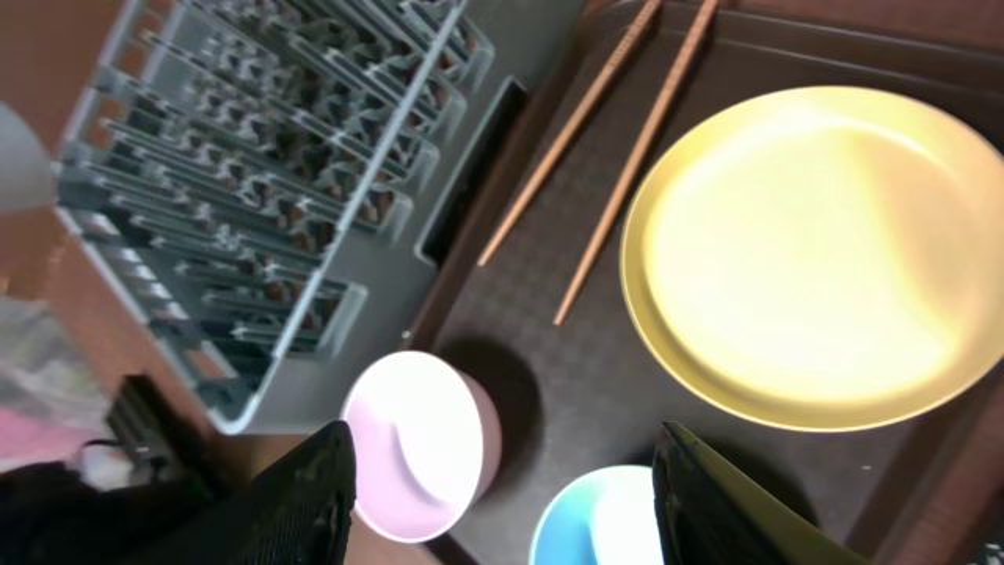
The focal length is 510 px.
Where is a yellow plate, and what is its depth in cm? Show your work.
Position in the image: (813, 244)
Edge pixels: (812, 88), (812, 429)
Span in the image = 429 − 88 = 341 px
Real span ≈ 18.3 cm
Distance from the camera = focal length × real span / span in the image = 510 × 18.3 / 341 = 27.4 cm
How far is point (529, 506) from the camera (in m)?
0.330
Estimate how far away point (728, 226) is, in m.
0.301
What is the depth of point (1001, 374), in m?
0.232
